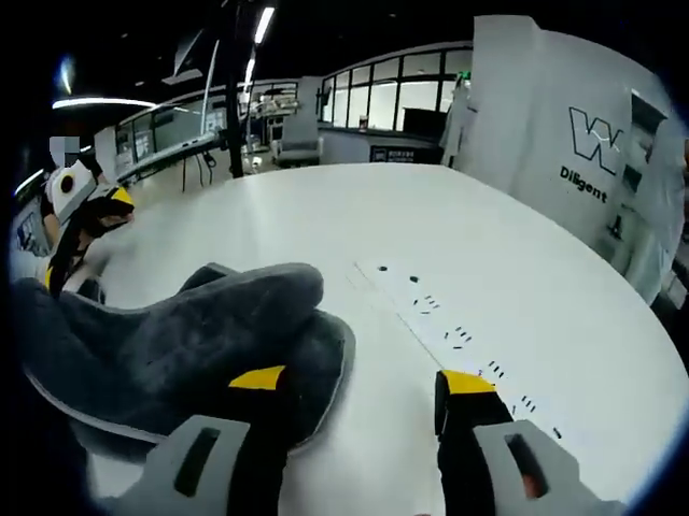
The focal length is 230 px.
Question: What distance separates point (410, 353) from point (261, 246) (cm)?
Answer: 20 centimeters.

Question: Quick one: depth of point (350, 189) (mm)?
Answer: 422 millimeters.

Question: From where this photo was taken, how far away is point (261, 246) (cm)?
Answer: 25 centimeters.

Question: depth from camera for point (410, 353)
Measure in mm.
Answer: 152 millimeters.

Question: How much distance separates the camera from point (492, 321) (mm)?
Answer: 177 millimeters.

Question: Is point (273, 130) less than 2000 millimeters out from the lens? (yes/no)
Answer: No.

